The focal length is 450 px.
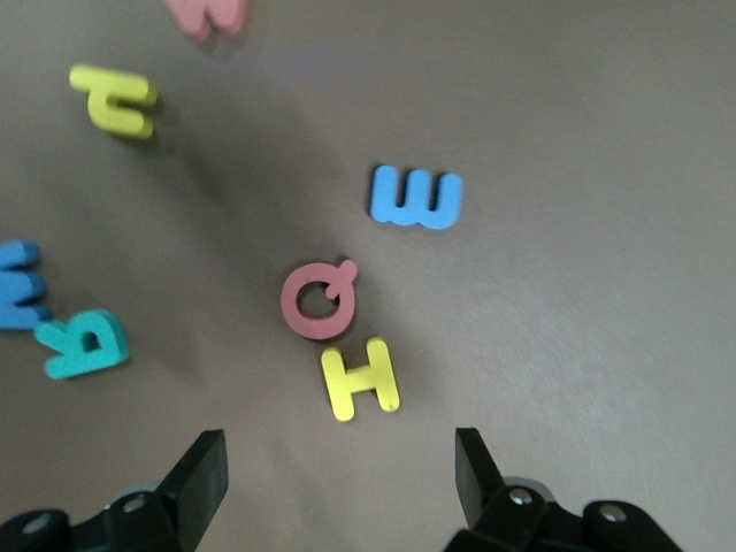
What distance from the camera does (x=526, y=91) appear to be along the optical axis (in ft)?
0.633

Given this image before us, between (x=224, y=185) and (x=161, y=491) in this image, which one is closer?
(x=161, y=491)

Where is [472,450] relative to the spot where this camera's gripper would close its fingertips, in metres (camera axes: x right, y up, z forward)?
(0.041, 0.008, -0.031)

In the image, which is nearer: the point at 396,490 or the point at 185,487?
the point at 185,487

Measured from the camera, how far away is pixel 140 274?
0.654ft

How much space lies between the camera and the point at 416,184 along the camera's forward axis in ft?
0.618

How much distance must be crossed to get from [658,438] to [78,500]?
0.887 feet

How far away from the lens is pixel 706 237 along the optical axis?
0.197 m

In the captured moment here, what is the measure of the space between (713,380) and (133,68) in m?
0.295

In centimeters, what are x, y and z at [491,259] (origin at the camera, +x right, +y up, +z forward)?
(5.4, 0.8, 19.8)

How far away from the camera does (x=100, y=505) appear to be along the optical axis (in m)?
0.206

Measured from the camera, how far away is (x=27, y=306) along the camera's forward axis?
0.643ft

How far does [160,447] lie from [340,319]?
105mm

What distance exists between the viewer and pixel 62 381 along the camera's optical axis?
0.203 meters

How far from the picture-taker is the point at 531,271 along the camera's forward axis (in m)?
0.198

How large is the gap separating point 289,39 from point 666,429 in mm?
244

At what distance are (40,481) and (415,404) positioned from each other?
178 millimetres

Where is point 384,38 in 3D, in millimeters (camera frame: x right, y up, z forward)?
(6, 104, 192)

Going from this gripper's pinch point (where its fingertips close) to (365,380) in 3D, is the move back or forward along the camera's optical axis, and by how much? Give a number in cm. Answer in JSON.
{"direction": "forward", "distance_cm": 3.1}

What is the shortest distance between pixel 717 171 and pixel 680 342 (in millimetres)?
77

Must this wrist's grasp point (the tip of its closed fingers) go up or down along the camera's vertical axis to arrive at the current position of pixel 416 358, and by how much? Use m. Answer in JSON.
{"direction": "up", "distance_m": 0.023}

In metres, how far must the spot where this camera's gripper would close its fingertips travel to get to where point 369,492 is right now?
0.058

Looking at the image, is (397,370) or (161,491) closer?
(161,491)

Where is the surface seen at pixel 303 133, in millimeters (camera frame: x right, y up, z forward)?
(-30, 63, 195)

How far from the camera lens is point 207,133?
195 millimetres
